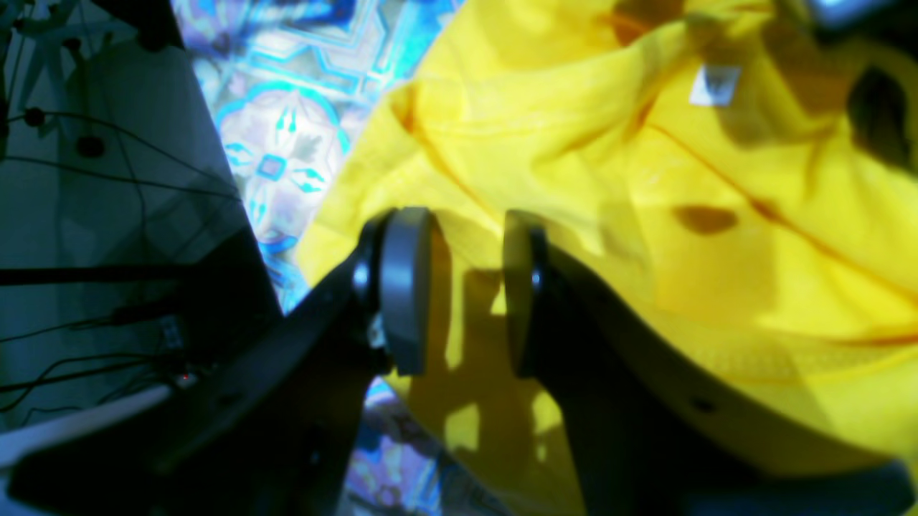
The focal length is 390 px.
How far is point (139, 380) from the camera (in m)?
1.114
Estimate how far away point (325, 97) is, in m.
0.187
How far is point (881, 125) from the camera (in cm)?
12.7
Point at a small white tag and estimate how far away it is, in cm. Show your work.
Pixel: (713, 85)
Edges: (713, 106), (717, 65)
Span in pixels = √((717 - 713)² + (106 - 65)²) = 41 px
Physical span ≈ 1.4 cm
Distance from the camera = focal length × physical span / span in pixels = 390 × 1.4 / 41 = 13.3 cm
